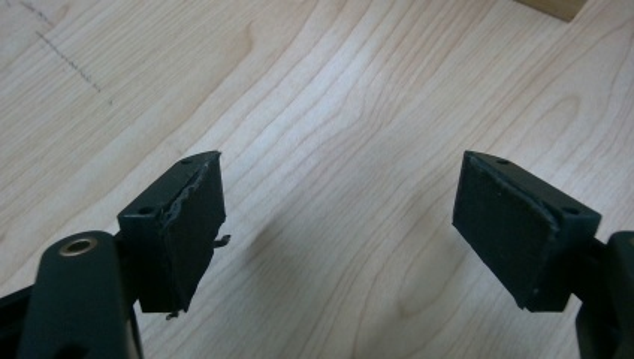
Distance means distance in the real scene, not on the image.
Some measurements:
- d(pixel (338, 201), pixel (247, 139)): 4 cm
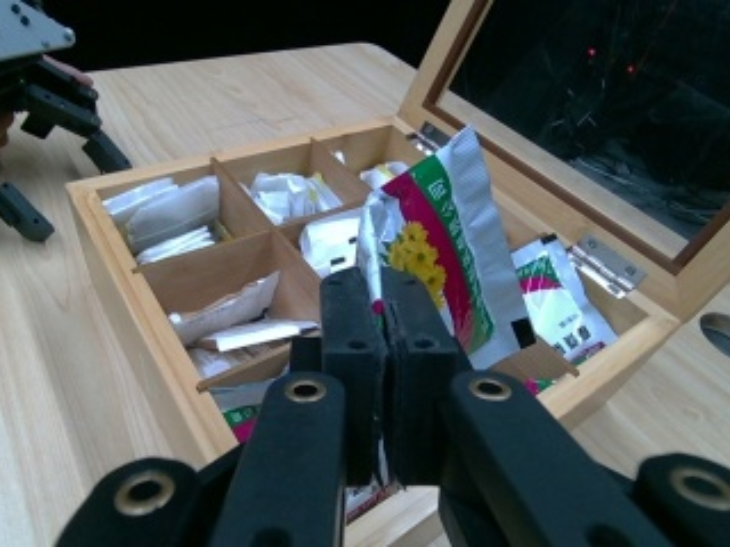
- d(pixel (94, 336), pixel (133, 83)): 33 cm
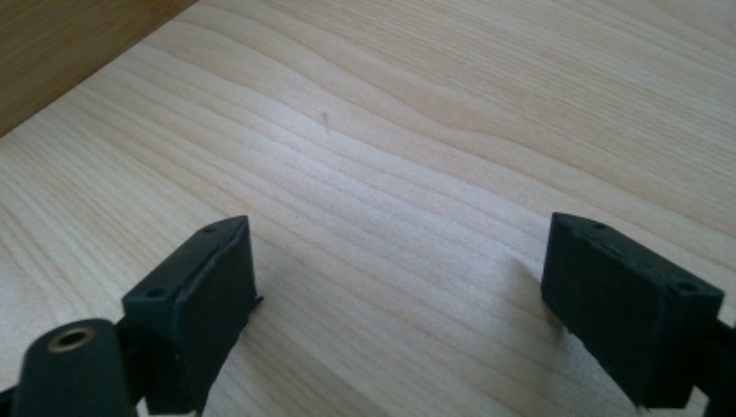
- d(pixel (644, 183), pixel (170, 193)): 15 cm
